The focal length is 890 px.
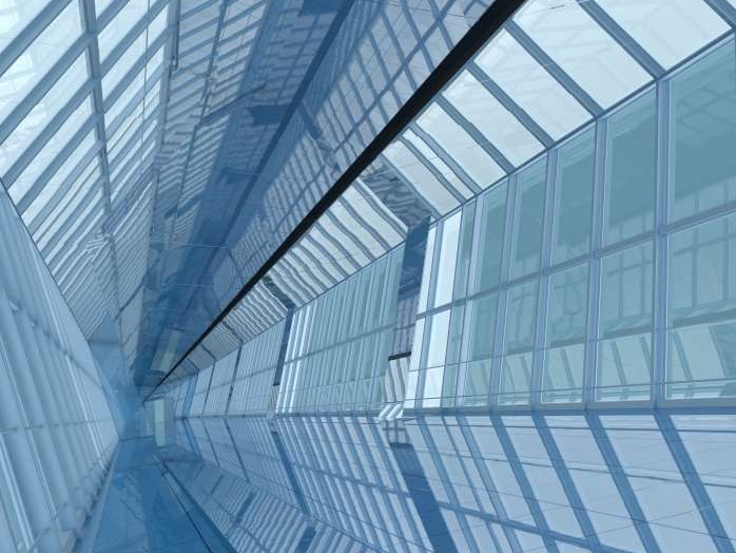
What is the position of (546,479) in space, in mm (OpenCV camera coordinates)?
(1353, 1468, 7238)

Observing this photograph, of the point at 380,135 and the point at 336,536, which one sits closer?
the point at 336,536

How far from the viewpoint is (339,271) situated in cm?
2936

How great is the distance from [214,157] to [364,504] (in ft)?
18.9

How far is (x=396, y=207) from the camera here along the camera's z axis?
1777cm

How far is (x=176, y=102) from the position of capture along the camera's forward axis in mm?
9776

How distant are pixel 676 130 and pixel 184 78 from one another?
36.9m

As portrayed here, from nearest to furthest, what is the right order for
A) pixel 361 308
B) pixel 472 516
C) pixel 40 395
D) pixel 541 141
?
1. pixel 472 516
2. pixel 40 395
3. pixel 541 141
4. pixel 361 308

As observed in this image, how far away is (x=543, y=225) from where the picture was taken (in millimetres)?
16571

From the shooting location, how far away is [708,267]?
1551 inches

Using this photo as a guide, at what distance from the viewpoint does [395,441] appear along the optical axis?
14.0m

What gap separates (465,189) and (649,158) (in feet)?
81.5

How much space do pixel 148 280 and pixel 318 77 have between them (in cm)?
1577

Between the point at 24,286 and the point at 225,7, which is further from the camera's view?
the point at 24,286

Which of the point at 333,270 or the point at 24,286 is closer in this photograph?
the point at 24,286

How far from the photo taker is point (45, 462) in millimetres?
8577

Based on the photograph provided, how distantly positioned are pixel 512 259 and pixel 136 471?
24.1m

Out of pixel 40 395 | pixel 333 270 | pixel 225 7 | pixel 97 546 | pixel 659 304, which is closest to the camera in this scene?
pixel 225 7

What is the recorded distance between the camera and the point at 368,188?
14099 mm

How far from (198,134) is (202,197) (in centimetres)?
342

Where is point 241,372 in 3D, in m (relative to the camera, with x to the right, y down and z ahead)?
(-7.45, 5.35, 57.46)

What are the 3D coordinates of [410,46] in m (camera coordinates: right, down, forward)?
(0.37, -2.02, 7.84)

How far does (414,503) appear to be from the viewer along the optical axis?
23.5 feet
